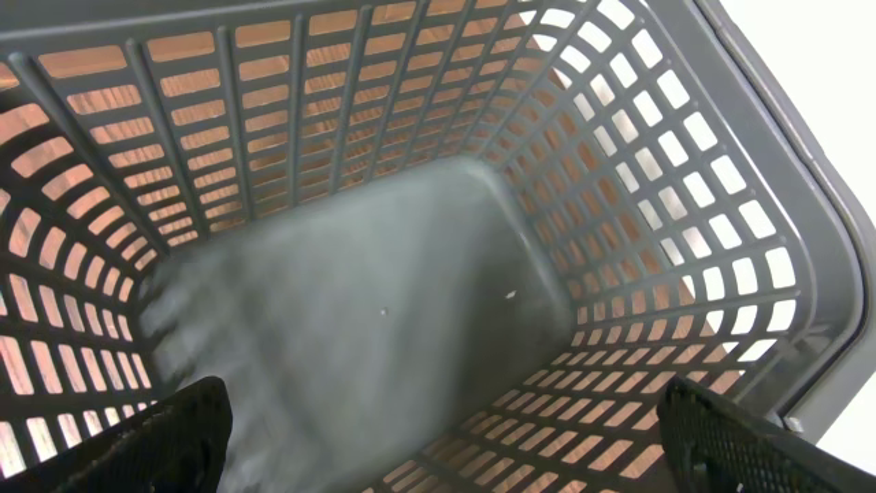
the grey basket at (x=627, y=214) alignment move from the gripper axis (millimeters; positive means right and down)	[155, 65]
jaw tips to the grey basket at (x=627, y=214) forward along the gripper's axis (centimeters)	27.3
